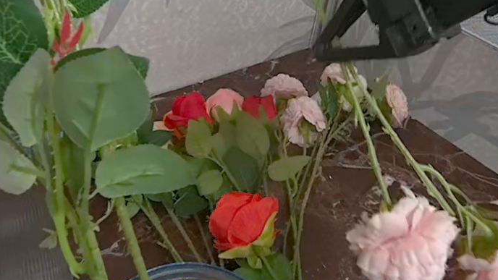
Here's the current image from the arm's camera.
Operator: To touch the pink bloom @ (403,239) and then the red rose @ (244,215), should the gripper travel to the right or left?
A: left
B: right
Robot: A
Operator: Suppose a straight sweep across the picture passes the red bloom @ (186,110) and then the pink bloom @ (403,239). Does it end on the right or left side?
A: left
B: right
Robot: B
